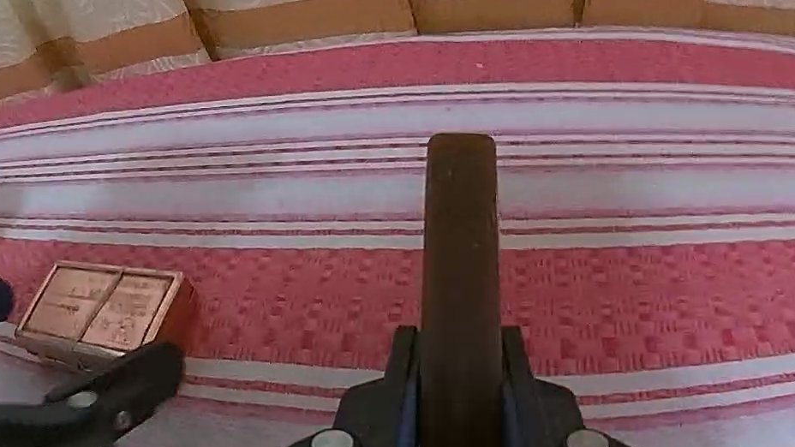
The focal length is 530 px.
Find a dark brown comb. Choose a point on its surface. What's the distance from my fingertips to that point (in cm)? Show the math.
Where the fingertips would meet: pixel (457, 351), depth ≈ 12.9 cm
Dark brown comb: pixel (460, 345), depth ≈ 10.1 cm
Forward = object depth - fingertip depth = 10.1 - 12.9 = -2.8 cm
Right of the fingertips ≈ 0.0 cm
Down from the fingertips ≈ -0.9 cm
Total distance = √(forward² + right² + down²) = √((-2.8)² + 0.0² + (-0.9)²) = 2.9 cm
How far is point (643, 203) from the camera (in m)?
0.204
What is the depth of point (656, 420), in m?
0.137
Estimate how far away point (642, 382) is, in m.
0.147
